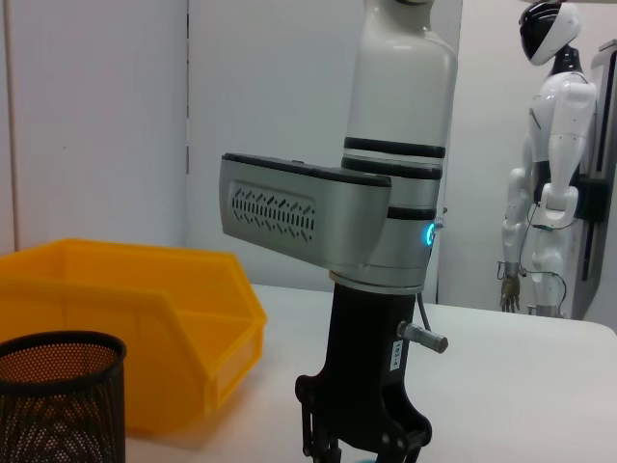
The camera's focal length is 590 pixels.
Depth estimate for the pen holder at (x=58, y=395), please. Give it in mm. It's about 314mm away.
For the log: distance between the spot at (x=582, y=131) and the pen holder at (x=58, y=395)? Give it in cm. Roughly 178.4cm in a straight line.
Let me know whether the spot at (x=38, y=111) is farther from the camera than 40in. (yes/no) No
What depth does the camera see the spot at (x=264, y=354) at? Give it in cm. Somewhere near 62.4cm.
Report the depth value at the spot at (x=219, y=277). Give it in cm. 54.9cm.
